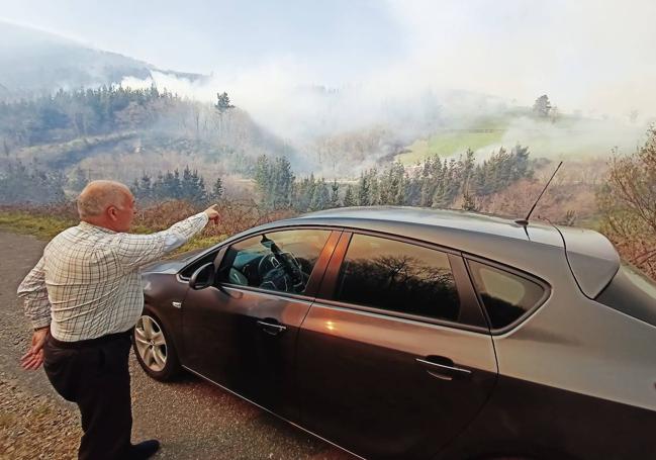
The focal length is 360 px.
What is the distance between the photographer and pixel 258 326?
225 centimetres

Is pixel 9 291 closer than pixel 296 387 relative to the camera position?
No

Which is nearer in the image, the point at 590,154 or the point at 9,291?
the point at 9,291

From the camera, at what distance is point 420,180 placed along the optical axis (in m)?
55.4

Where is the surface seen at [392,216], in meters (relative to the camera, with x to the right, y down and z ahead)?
(0.40, -0.08, 2.21)

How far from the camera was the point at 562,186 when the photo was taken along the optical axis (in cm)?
2977

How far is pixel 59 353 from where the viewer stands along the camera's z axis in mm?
1875

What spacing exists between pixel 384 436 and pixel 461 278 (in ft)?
2.99

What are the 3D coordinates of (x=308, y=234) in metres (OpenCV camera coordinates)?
(-0.13, 0.03, 2.37)

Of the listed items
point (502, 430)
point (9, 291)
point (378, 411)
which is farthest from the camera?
point (9, 291)

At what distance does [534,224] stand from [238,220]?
1034 centimetres

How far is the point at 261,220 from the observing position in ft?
37.9

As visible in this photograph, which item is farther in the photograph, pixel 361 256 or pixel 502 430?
pixel 361 256

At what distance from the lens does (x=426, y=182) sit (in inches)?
2095

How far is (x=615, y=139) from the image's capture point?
65438 millimetres

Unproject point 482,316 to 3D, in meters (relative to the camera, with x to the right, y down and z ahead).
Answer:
(0.70, 0.39, 1.62)

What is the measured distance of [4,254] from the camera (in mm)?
7754

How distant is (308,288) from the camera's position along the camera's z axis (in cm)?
219

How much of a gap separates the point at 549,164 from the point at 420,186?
2079 cm

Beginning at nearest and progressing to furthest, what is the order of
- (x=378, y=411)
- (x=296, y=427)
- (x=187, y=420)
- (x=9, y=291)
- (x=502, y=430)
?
(x=502, y=430) → (x=378, y=411) → (x=296, y=427) → (x=187, y=420) → (x=9, y=291)

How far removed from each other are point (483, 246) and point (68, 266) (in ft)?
6.75

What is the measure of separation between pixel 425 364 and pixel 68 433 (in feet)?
8.43

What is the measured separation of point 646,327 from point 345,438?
1513 millimetres
